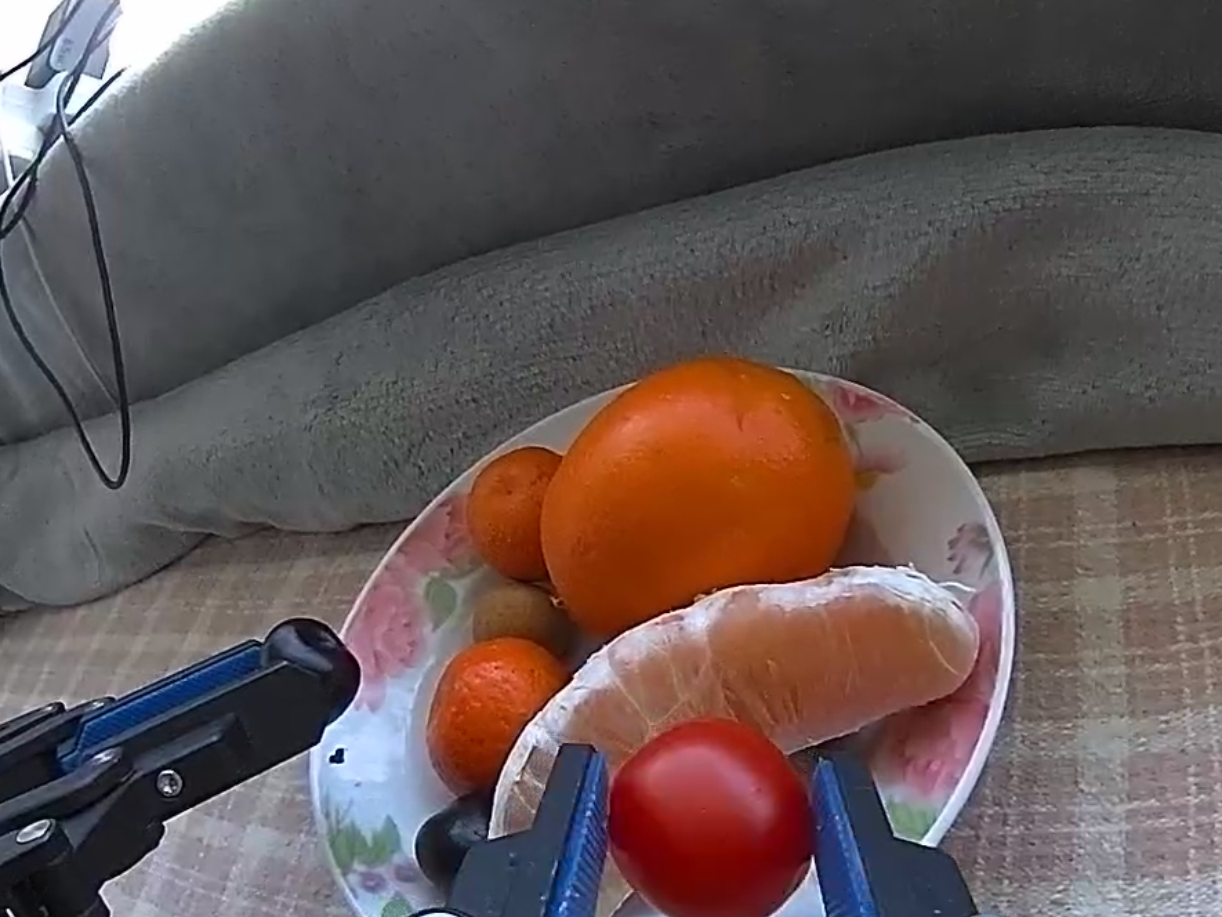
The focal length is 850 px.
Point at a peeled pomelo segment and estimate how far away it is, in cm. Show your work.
Location: (765, 655)
Endpoints: (519, 737), (971, 612)
Apparent size = sqrt((971 - 519)**2 + (737 - 612)**2) = 469 px
True size ~ 8.8 cm
Distance from the camera = focal length * true size / apparent size = 850 * 8.8 / 469 = 15.9 cm
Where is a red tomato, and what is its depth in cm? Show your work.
Location: (713, 823)
Endpoints: (637, 751), (786, 900)
Apparent size = sqrt((786 - 637)**2 + (900 - 751)**2) = 211 px
True size ~ 3.1 cm
Distance from the camera = focal length * true size / apparent size = 850 * 3.1 / 211 = 12.5 cm
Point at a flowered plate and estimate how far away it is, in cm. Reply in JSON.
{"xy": [952, 503], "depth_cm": 18.6}
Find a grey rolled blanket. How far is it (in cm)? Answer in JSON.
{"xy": [1179, 296], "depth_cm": 18.0}
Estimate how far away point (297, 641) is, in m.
0.167
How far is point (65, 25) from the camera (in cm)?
30.2
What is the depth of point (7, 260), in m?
0.285
